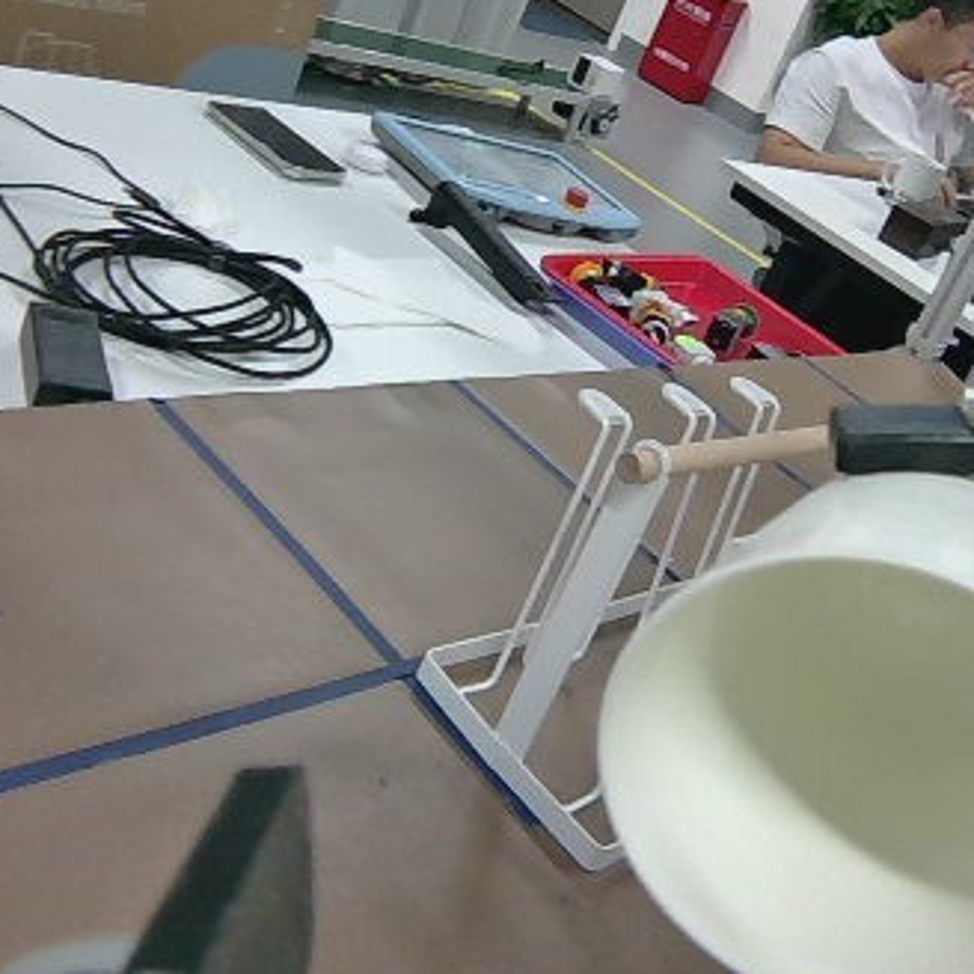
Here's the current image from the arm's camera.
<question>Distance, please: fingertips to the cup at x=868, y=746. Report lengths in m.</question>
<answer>roughly 0.100 m</answer>
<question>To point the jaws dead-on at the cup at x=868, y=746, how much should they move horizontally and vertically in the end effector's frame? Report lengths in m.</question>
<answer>right: 0.031 m, then down: 0.035 m</answer>
